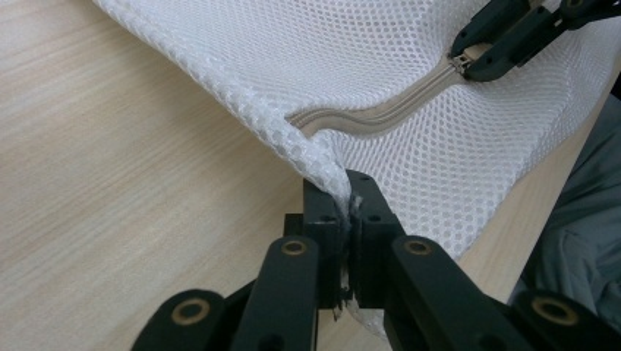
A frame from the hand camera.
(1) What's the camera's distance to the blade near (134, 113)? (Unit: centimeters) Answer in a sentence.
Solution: I can't find the blade in this picture.
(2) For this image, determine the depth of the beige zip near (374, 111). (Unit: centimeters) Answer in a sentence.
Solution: It's 15.3 cm away.
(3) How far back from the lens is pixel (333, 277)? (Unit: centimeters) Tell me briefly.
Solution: Looks like 7.9 cm.
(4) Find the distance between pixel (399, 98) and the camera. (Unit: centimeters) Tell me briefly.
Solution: 16.2 cm.
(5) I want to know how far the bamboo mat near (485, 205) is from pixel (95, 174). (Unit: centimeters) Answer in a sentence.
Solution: This photo doesn't show any bamboo mat.
